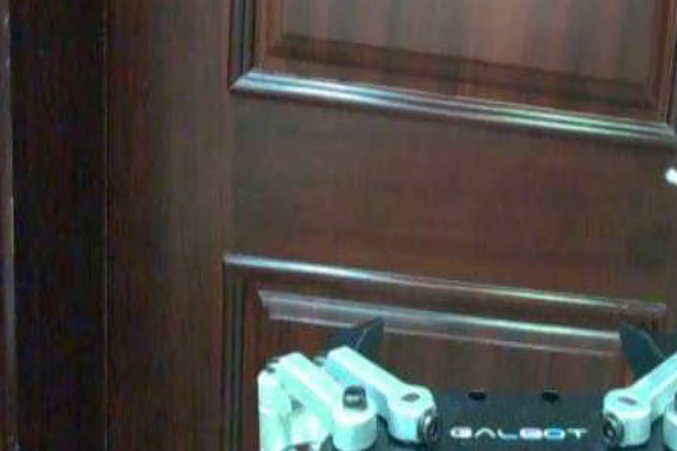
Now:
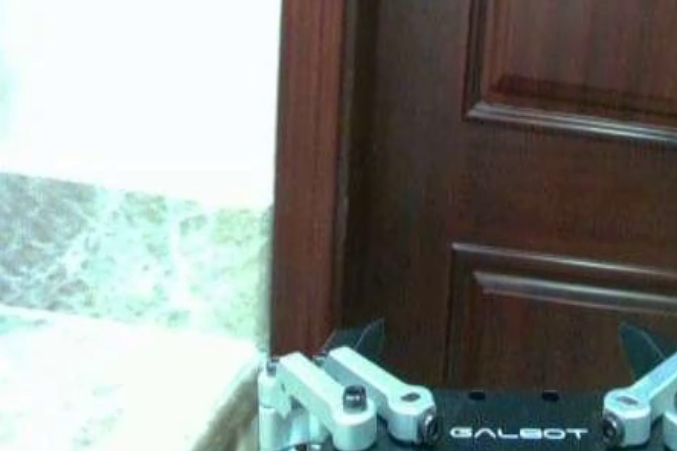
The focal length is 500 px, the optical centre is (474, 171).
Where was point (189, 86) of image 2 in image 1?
out of view
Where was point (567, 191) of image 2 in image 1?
[373, 186]
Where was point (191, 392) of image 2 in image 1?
out of view
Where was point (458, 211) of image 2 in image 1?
[229, 213]
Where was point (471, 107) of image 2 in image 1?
[241, 75]
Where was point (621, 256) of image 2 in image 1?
[446, 271]
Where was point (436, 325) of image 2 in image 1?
[208, 362]
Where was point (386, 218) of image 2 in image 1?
[133, 224]
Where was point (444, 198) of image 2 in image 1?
[210, 197]
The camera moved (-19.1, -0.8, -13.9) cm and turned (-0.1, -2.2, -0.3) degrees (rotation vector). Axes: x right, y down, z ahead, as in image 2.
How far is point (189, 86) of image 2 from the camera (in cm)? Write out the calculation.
In image 1: out of view, so can't triangulate
Depth by eye ≈ 51.9 cm
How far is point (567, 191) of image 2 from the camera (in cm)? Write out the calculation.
In image 1: (373, 186)
Lens distortion: small
Corrected for the turn = (373, 186) rotated by (0.1, 2.2, 0.3) degrees = (393, 185)
Shift in x = 393 - 567 = -174 px
Pixels from centre = 393 - 474 = -81 px
Depth = (focal length · move right - pixels from centre · move ahead) / shift = (500 · (-19.1) - (-81) · (-13.9)) / (-174) = (-9550 - 1125.9) / (-174) = -10675.9 / (-174) = 61.4 cm
